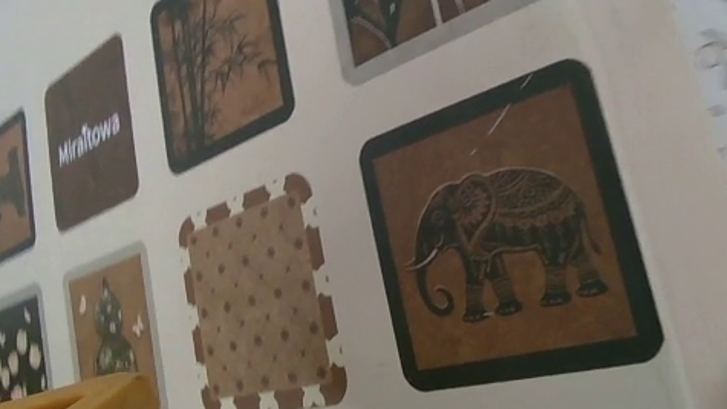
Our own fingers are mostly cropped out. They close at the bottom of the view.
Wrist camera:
Q: Tell me how to nudge the arm so it's aiming right at the dark card seen at x=510, y=259. No need to be exact. Tell me briefly.
A: You'd go 0.01 meters to the right and 0.02 meters up.
Q: From the camera, how far is the dark card seen at x=510, y=259? No need to be exact. Tell me briefly.
A: Depth: 0.09 meters.
